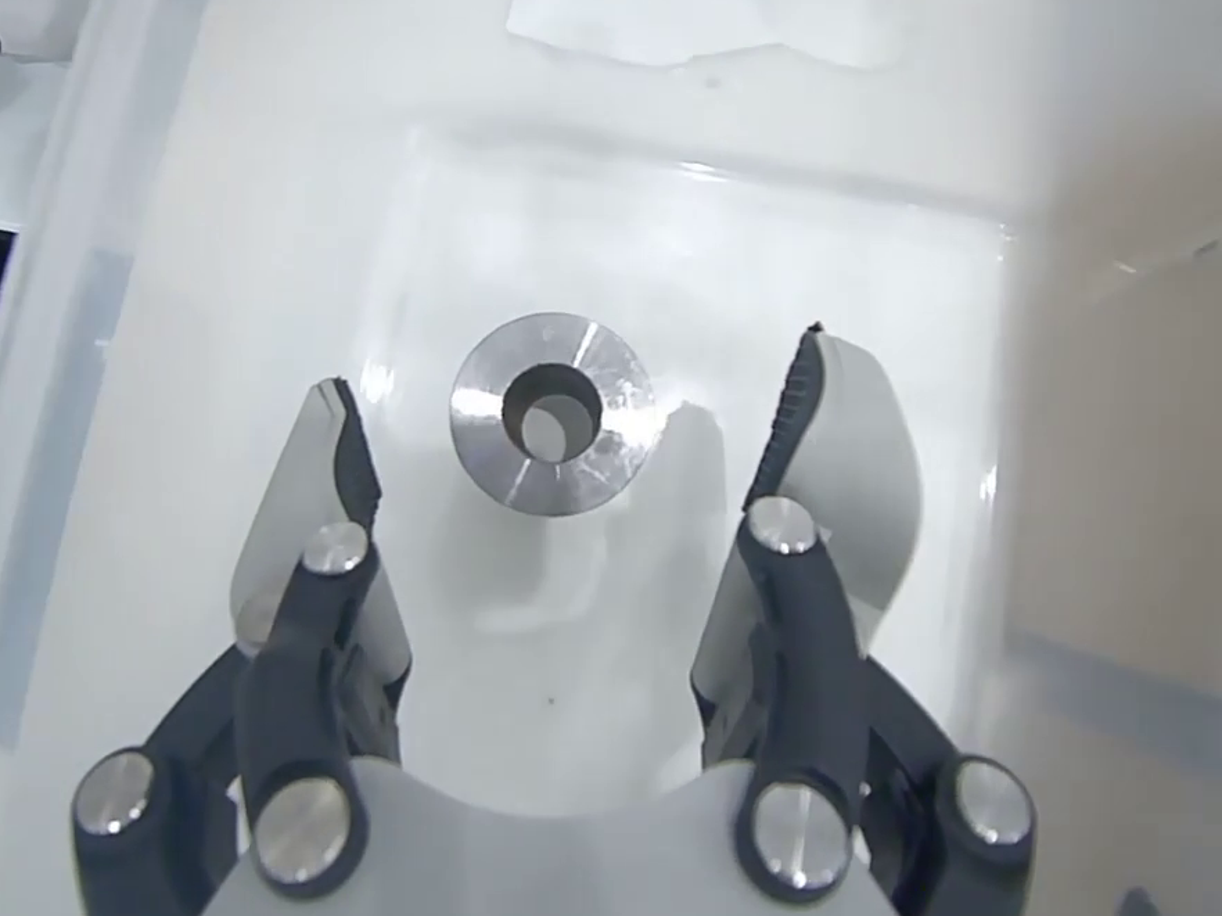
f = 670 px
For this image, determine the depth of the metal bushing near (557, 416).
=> 12.8 centimeters
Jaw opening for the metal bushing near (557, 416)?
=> 3.7 centimeters
